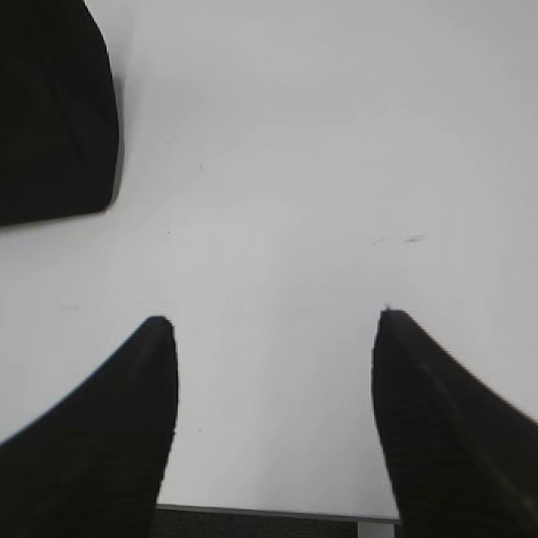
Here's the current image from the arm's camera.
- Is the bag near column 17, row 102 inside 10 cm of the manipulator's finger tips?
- no
